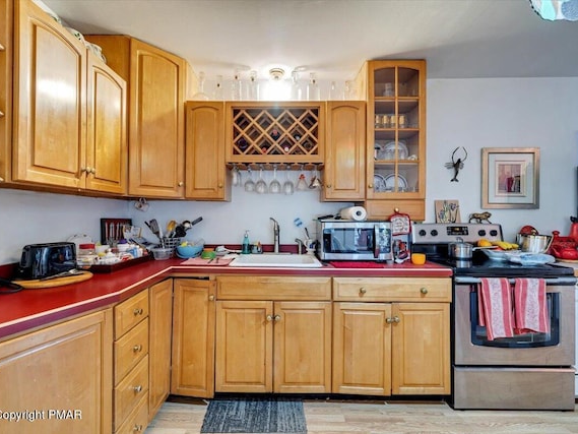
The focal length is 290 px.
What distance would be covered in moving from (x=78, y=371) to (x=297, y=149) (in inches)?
70.9

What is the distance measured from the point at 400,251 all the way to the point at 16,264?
232 centimetres

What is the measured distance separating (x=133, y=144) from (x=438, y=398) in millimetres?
2620

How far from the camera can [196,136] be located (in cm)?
215

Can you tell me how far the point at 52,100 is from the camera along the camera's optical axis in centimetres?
126

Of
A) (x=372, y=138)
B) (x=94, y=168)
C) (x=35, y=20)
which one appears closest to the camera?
(x=35, y=20)

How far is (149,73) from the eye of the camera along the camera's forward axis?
76.1 inches

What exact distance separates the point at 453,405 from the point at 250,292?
4.81ft

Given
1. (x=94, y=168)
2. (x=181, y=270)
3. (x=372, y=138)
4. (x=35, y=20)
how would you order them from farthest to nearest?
(x=372, y=138) → (x=181, y=270) → (x=94, y=168) → (x=35, y=20)

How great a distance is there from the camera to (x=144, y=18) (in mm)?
1684

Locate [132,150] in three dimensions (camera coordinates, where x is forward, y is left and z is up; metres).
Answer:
(1.85, 1.04, 0.44)

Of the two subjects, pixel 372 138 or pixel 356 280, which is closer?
pixel 356 280

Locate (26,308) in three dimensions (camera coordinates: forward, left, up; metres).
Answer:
(0.99, 0.94, -0.33)

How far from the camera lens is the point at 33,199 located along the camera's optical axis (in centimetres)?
154

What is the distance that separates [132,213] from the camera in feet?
7.91

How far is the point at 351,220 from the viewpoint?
82.5 inches

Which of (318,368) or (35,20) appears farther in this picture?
(318,368)

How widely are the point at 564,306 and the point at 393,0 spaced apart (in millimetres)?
2104

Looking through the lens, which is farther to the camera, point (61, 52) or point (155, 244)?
point (155, 244)

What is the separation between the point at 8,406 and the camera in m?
0.86

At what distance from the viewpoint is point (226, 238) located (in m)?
2.47

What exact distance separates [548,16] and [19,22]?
205cm

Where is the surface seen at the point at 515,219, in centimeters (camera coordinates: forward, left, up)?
(254, -194, -2)
